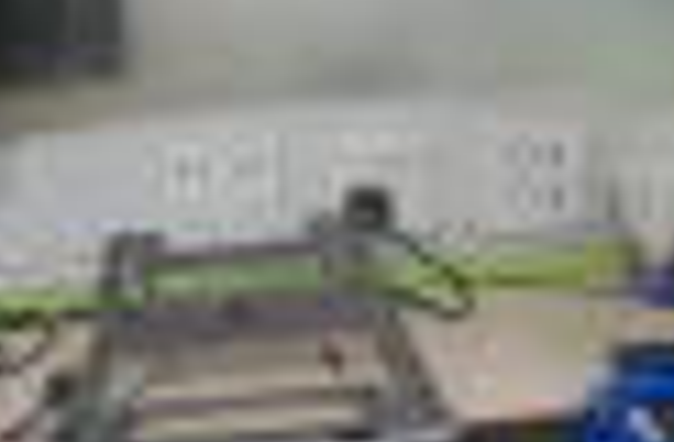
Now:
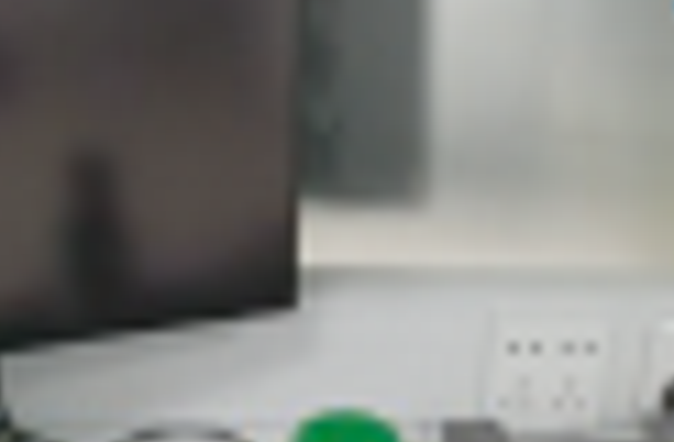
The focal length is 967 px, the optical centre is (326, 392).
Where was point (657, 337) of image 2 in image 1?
[330, 150]
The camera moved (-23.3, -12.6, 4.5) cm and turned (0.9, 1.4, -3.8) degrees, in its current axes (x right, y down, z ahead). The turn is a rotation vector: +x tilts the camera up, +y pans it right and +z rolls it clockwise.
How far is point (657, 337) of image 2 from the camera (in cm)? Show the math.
In image 1: (330, 150)
Lens distortion: too large to triangulate
Depth by eye ≈ 64.3 cm
